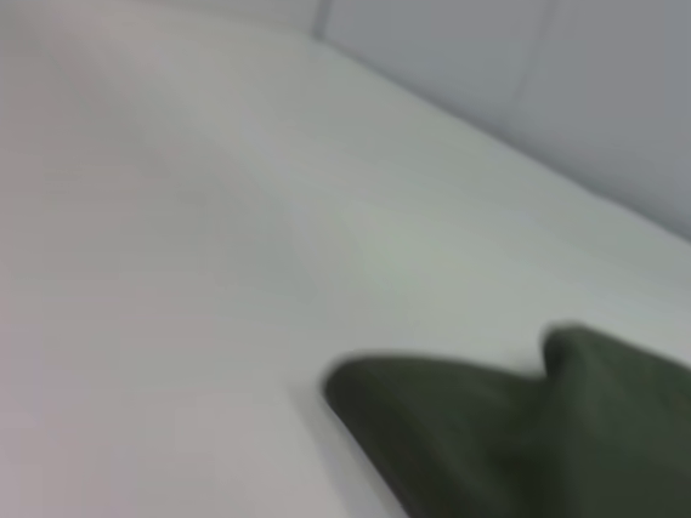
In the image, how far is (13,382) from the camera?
0.923 feet

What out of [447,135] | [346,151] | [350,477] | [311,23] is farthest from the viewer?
[311,23]

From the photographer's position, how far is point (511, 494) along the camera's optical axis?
0.308m

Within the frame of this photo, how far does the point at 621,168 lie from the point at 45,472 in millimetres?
875

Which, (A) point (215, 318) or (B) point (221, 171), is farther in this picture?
(B) point (221, 171)

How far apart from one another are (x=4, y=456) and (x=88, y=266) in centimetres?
13.7

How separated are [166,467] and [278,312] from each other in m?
0.137

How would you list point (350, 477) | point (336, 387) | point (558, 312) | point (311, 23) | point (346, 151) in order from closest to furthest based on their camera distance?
point (350, 477)
point (336, 387)
point (558, 312)
point (346, 151)
point (311, 23)

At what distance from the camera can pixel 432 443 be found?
1.051 ft

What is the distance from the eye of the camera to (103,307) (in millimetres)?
344

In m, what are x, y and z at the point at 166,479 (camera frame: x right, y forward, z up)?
(-0.063, 0.262, -0.078)

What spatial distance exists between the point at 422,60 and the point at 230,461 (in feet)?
3.192

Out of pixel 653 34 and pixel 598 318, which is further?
pixel 653 34

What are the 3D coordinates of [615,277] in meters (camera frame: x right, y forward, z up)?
(0.232, 0.640, -0.016)

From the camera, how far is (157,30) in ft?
2.905

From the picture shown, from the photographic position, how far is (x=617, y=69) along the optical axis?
3.153 ft

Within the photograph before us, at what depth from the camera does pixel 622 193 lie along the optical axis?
38.05 inches

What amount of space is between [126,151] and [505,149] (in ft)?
1.846

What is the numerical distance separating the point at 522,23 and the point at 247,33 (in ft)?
1.282

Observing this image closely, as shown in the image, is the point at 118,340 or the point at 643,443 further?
the point at 643,443

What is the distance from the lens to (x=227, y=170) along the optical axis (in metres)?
0.553

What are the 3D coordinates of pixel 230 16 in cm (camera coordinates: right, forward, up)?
(-17.9, 115.5, 37.8)

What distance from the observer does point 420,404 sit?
1.125ft
